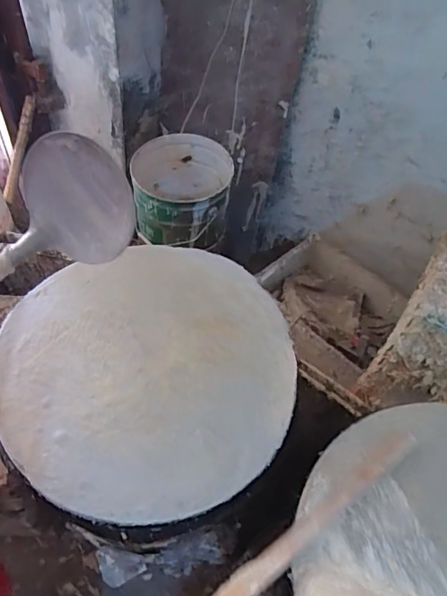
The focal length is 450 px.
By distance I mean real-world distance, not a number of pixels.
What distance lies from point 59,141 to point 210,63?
1153 mm

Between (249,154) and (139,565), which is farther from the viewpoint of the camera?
(249,154)

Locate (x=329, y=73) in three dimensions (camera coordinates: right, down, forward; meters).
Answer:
(0.265, -0.591, 1.252)

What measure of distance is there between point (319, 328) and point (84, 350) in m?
0.95

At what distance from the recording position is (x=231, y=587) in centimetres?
43.1

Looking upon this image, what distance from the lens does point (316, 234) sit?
5.347 ft

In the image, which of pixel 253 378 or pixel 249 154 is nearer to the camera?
pixel 253 378

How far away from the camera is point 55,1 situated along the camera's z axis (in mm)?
1269

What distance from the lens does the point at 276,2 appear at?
3.921 feet

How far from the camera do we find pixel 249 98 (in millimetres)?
1393

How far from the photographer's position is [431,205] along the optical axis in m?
1.34

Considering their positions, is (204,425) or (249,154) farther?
(249,154)

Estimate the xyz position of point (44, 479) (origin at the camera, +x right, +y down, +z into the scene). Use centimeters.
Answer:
(-20.0, 20.1, 47.3)

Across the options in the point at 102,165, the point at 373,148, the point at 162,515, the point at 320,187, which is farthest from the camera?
the point at 320,187

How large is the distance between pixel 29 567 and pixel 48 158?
1262mm

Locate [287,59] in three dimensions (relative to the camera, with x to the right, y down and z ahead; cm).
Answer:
(16.1, -64.4, 126.8)

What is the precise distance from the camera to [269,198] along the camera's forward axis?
5.319 ft

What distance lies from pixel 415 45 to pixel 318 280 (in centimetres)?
73.5

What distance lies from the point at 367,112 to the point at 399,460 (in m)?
1.01

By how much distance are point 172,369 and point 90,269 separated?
0.20 m

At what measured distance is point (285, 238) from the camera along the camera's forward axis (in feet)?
5.78

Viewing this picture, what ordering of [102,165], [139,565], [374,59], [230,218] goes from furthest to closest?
[230,218], [374,59], [139,565], [102,165]

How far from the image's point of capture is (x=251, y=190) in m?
1.57
